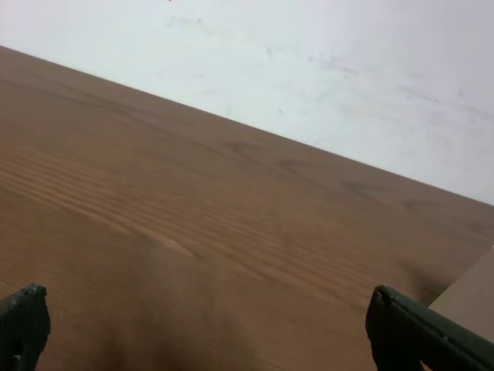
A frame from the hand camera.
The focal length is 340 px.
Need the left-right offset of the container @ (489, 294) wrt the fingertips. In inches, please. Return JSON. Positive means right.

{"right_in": 9.6}

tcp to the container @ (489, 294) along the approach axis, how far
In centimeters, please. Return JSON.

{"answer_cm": 14.3}

